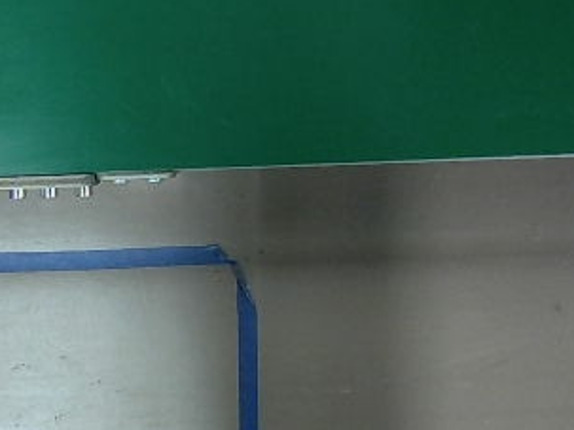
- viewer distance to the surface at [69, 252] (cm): 44
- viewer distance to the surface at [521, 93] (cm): 39
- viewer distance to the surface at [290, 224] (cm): 45
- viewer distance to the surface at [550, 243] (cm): 47
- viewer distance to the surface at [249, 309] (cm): 45
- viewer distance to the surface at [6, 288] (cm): 43
